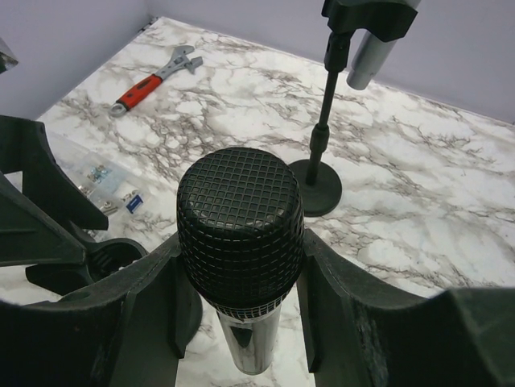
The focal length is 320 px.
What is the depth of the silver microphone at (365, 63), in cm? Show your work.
True span ≈ 5.8 cm
Opposite edges: (352, 88), (379, 40)
Apparent span = √((379 − 352)² + (88 − 40)²) = 55 px
Distance from the camera = focal length × true span ÷ apparent span = 320 × 5.8 ÷ 55 = 33.7 cm
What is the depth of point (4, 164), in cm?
26.5
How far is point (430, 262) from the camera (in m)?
0.473
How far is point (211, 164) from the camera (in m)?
0.098
